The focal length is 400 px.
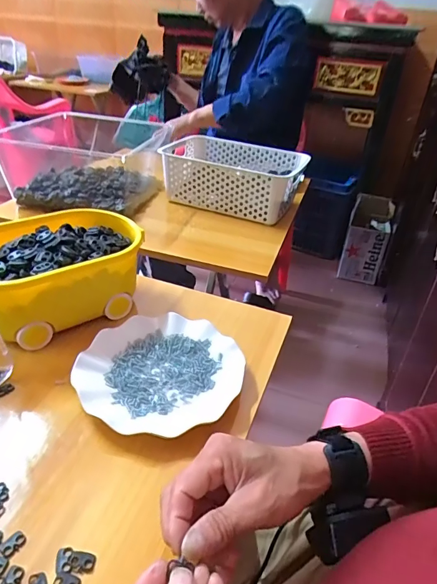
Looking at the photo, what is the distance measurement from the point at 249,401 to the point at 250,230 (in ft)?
1.573

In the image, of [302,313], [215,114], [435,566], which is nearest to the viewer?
[435,566]

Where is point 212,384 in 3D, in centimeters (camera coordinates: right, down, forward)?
(-0.7, 10.6, 46.3)

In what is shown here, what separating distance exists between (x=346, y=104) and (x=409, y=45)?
40.8cm

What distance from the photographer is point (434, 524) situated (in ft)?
0.912

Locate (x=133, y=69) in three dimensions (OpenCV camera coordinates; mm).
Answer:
(-299, -786, 1421)

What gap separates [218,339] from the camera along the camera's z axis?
1.665 feet

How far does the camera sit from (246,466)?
0.976 ft

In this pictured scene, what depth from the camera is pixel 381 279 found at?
1648mm

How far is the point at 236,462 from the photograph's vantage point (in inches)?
11.72

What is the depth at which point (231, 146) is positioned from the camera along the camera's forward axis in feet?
3.263

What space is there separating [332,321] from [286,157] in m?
0.720

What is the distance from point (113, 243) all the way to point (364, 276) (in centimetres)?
133.1

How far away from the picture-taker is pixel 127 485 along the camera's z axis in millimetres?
361

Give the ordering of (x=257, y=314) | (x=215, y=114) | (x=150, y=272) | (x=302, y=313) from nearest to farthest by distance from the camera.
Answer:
(x=257, y=314), (x=215, y=114), (x=150, y=272), (x=302, y=313)

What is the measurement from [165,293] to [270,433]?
61.1cm

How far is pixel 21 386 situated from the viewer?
0.461 meters

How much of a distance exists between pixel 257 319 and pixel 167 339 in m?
0.159

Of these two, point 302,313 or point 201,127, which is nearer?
point 201,127

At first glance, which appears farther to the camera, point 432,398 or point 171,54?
point 171,54

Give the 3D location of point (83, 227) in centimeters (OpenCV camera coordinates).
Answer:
(-20.2, -9.7, 60.3)

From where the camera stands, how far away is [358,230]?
1551mm
